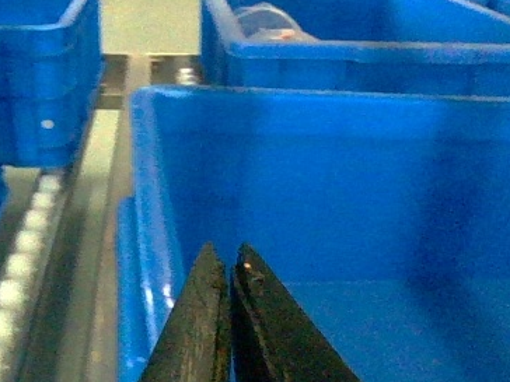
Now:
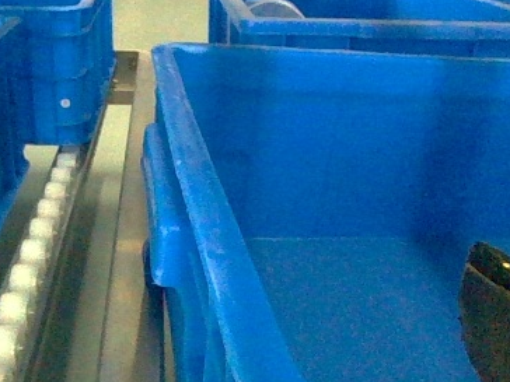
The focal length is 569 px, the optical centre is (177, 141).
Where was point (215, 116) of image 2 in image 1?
[199, 163]
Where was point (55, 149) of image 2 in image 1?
[37, 171]
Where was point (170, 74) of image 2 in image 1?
[146, 135]
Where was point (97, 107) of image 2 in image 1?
[83, 120]
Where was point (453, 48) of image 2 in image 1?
[454, 71]
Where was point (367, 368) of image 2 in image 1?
out of view
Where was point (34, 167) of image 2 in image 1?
[14, 191]
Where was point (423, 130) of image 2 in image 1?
[422, 174]
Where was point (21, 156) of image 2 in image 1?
[0, 181]
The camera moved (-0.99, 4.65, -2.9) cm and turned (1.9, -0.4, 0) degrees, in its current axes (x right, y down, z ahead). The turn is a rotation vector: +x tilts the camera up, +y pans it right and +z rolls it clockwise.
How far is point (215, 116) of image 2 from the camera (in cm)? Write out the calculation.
In image 1: (199, 163)
Lens distortion: small
With the camera's turn undone = (199, 163) rotated by (-1.9, 0.4, 0) degrees = (203, 182)
Shift in y = 182 - 116 = 66 px
Pixels from centre = 182 - 141 = 41 px
Depth = (focal length · move down - pixels from centre · move ahead) / shift = (569 · 4.65 - 41 · (-2.9)) / 66 = (2645.85 - (-118.9)) / 66 = 2764.75 / 66 = 41.9 cm
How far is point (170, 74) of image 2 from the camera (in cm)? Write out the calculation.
In image 1: (146, 135)
Lens distortion: small
With the camera's turn undone = (146, 135) rotated by (-1.9, 0.4, 0) degrees = (150, 154)
Shift in y = 154 - 74 = 80 px
Pixels from centre = 154 - 141 = 13 px
Depth = (focal length · move down - pixels from centre · move ahead) / shift = (569 · 4.65 - 13 · (-2.9)) / 80 = (2645.85 - (-37.7)) / 80 = 2683.55 / 80 = 33.5 cm
